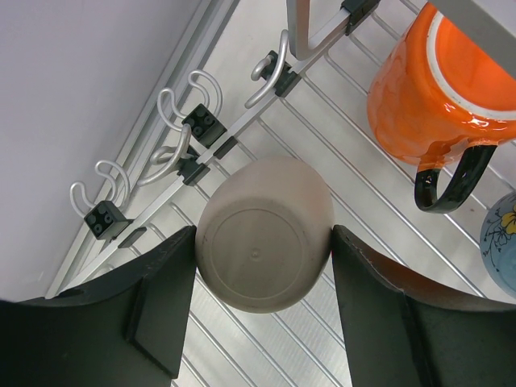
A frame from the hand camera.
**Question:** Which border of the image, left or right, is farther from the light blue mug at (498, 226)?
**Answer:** Left.

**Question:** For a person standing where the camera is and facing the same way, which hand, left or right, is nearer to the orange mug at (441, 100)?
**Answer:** Right.

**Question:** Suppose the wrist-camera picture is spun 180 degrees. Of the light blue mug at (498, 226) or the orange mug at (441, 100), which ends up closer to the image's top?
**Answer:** The light blue mug.

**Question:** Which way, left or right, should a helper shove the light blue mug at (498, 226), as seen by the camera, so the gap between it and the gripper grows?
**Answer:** Right.

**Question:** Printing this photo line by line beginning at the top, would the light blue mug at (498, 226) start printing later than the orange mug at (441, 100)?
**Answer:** Yes.

